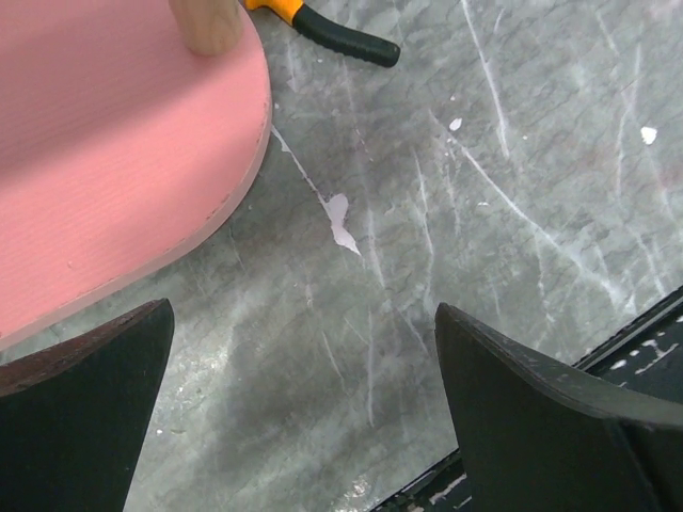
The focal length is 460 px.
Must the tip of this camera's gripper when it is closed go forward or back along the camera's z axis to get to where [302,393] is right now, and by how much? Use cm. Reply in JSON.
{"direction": "forward", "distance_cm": 6.7}

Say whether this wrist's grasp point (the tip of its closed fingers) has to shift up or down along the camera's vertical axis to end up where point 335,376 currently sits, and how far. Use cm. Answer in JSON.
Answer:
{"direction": "down", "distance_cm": 3.9}

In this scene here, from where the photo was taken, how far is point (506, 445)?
0.307ft

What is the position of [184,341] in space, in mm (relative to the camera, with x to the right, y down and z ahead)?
(-76, 41, 217)

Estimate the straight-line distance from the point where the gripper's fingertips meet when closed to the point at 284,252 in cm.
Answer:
8.5

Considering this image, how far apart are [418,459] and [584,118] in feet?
0.66

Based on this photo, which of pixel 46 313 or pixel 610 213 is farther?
pixel 610 213

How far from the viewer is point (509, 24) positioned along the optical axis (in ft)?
0.88

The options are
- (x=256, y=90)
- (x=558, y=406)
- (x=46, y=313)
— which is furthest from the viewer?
(x=256, y=90)

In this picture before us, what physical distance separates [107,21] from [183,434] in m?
0.20

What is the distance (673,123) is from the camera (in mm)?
261

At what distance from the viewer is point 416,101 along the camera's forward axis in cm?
25.3

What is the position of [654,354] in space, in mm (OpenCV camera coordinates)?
(153, 48, 230)

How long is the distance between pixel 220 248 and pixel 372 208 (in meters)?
0.08

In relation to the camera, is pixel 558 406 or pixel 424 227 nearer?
pixel 558 406

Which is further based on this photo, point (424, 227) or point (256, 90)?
point (424, 227)

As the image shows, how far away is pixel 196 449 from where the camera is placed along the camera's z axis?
0.679ft

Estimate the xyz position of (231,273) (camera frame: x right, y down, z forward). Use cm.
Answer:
(-5.5, 0.9, 22.6)

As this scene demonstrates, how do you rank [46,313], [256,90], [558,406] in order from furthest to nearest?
[256,90]
[46,313]
[558,406]

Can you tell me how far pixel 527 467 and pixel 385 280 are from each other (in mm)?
149

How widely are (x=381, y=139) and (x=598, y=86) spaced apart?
128 mm

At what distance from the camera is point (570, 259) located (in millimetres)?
239

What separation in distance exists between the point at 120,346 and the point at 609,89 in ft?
0.92

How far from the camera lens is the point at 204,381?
0.21m

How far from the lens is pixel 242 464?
207 mm

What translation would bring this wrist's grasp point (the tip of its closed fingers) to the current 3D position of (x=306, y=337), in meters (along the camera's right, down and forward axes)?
(-0.004, 0.021, 0.073)

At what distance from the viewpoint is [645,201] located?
24.9 cm
